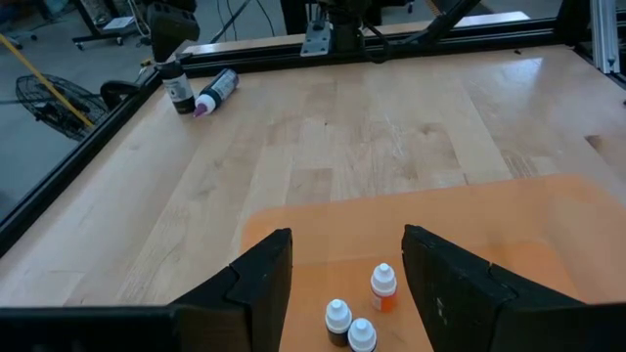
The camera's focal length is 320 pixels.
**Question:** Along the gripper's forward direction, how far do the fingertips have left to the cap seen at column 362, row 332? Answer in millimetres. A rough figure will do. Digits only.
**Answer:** 53

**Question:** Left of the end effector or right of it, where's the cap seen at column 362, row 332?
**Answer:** right

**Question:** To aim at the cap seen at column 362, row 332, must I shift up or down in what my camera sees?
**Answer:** down

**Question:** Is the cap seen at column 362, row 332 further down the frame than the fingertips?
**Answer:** yes

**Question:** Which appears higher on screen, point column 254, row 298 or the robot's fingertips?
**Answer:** the robot's fingertips

